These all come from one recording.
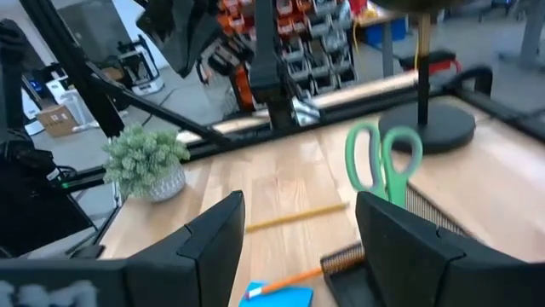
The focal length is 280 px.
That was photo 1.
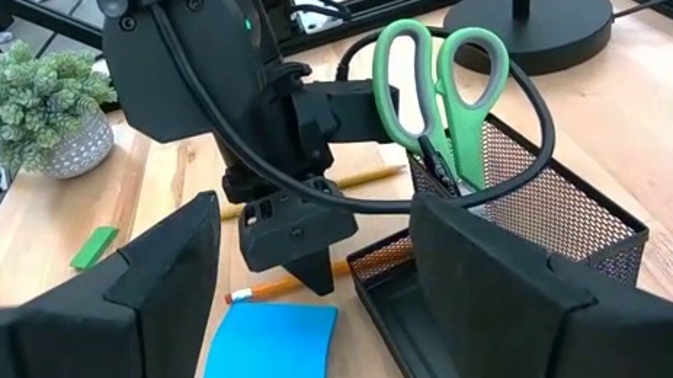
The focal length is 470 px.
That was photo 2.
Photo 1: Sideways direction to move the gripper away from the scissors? Left
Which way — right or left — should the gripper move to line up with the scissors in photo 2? Right
